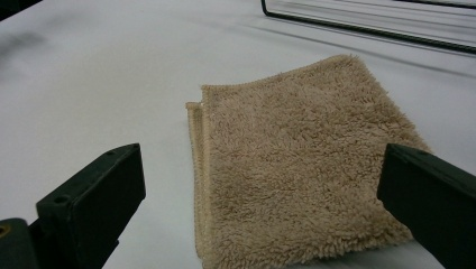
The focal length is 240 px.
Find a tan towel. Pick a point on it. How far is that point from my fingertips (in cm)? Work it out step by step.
Where the fingertips would meet: pixel (256, 148), depth ≈ 11.2 cm
Tan towel: pixel (293, 131), depth ≈ 15.1 cm
Ahead = object depth - fingertip depth = 15.1 - 11.2 = 3.9 cm
Right of the fingertips ≈ 2.6 cm
Down from the fingertips ≈ -0.8 cm
Total distance = √(ahead² + right² + down²) = √(3.9² + 2.6² + (-0.8)²) = 4.8 cm
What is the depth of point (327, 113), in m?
0.152
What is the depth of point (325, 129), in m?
0.147
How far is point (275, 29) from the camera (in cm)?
25.3
